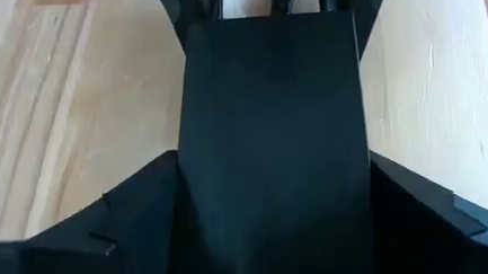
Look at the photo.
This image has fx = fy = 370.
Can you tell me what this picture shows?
A close-up view of a large black shape with angled black parts on either side, over a light wooden surface.
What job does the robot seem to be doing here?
I can't tell what the task is from this single view.
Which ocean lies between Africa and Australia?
The Indian Ocean lies between Africa and Australia.
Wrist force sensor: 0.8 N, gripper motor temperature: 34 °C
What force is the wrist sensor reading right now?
0.8 N
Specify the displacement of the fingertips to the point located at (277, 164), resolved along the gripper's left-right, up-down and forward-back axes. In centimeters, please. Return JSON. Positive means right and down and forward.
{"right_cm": -0.2, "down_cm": -1.1, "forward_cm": -1.6}
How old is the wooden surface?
The photo can't tell me that.
